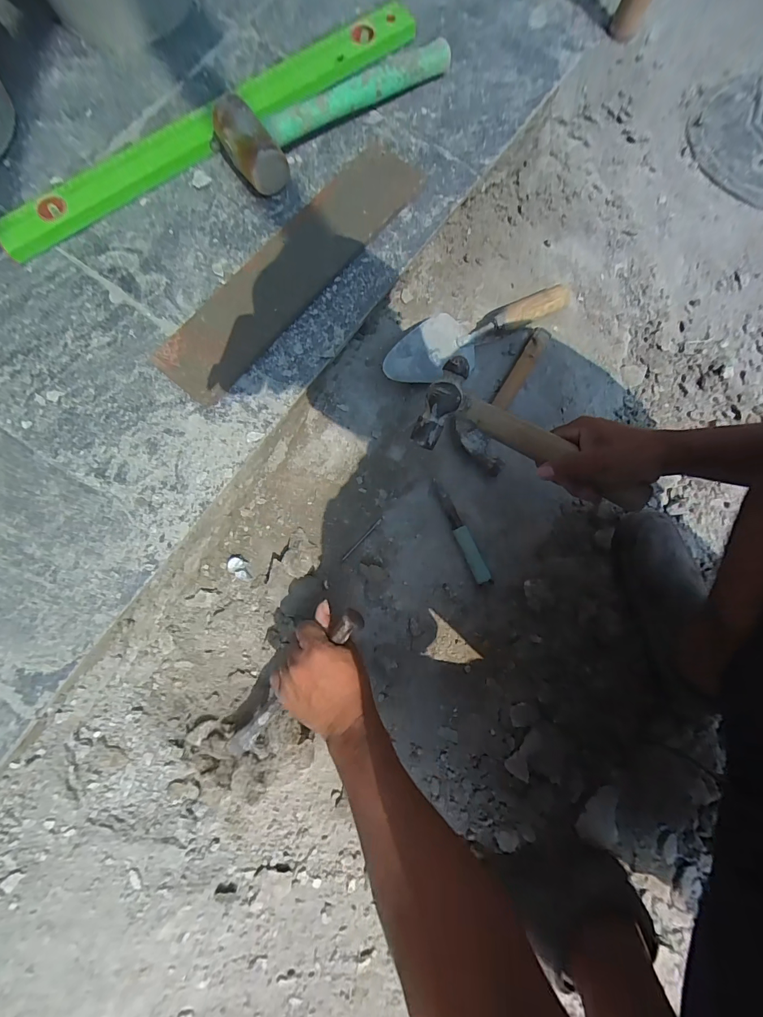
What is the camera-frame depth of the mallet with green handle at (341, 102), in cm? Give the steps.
Edge pixels: (214, 132), (449, 68)
Real span across the line of sight ≈ 30.4 cm
Apparent span = √((449 − 214)² + (132 − 68)²) = 244 px
Focal length ≈ 390 px
Distance = focal length × real span ÷ apparent span = 390 × 30.4 ÷ 244 = 48.6 cm
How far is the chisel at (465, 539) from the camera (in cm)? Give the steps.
Edge pixels: (433, 479), (486, 584)
Real span across the line of sight ≈ 15.9 cm
Apparent span = √((486 − 433)² + (584 − 479)²) = 118 px
Distance = focal length × real span ÷ apparent span = 390 × 15.9 ÷ 118 = 52.6 cm
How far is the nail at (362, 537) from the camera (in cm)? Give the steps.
Edge pixels: (382, 518), (341, 562)
Real span across the line of sight ≈ 7.9 cm
Apparent span = √((382 − 341)² + (562 − 518)²) = 60 px
Distance = focal length × real span ÷ apparent span = 390 × 7.9 ÷ 60 = 51.4 cm
